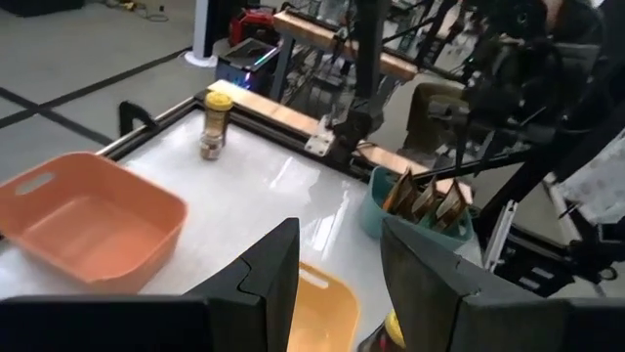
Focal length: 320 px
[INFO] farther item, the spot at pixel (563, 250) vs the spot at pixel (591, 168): spot at pixel (591, 168)
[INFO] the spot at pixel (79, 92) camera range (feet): 6.6
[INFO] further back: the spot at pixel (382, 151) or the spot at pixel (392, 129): spot at pixel (392, 129)
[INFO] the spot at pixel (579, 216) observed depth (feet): 8.1
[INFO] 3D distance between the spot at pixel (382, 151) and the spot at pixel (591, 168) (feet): 9.0
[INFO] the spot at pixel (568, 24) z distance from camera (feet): 1.4
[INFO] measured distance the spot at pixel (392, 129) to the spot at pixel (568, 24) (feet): 6.6
